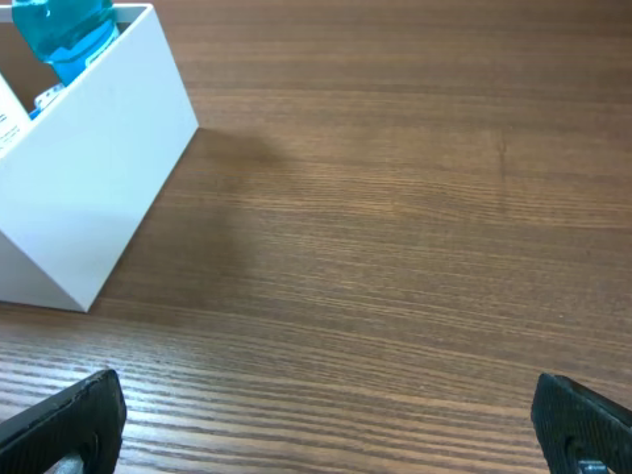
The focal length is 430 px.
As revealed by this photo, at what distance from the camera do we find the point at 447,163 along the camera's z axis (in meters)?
0.31

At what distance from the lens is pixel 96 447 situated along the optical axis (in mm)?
85

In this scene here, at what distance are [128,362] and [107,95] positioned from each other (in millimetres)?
156

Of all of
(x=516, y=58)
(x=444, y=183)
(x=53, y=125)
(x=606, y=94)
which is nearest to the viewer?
(x=53, y=125)

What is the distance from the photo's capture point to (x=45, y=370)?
9.66 inches

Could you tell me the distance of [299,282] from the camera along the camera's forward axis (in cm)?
26.3

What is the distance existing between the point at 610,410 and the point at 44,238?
0.25m

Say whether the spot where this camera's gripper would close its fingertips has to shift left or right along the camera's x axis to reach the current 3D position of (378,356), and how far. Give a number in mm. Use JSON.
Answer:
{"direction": "right", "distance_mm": 28}

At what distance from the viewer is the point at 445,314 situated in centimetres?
23.7

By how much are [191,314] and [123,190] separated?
0.10 meters

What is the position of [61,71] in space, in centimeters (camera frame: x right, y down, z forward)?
(-15.3, -10.0, 26.4)

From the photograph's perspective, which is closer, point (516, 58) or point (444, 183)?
point (444, 183)

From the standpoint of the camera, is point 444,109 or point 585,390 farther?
point 444,109

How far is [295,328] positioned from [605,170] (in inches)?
9.63

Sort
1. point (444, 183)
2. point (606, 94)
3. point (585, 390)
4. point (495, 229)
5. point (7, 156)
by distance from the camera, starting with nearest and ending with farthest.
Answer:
point (585, 390), point (7, 156), point (495, 229), point (444, 183), point (606, 94)

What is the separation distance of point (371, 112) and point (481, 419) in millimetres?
257

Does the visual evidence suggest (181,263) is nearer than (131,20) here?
Yes

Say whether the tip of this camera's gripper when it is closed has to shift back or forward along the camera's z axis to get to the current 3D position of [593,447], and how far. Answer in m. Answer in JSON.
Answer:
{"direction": "back", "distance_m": 0.020}

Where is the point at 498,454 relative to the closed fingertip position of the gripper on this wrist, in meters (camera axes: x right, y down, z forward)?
(0.078, 0.065, 0.095)

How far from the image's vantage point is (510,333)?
225 millimetres

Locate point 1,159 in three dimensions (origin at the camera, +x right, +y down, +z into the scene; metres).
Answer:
(-0.142, -0.035, 0.201)

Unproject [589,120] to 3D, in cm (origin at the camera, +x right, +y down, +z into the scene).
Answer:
(21.9, -9.4, 32.8)

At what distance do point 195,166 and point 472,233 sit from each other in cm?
21.6

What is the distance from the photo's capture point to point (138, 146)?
0.29 meters

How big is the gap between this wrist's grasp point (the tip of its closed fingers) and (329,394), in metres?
0.13

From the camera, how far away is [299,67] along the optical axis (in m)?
0.42

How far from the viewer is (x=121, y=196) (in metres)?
0.28
